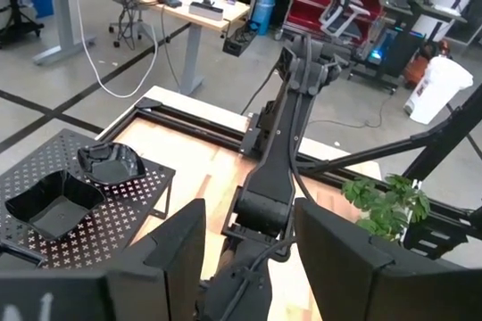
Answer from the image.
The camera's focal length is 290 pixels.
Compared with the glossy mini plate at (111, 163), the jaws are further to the right in the image.
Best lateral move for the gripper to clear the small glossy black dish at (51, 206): right.
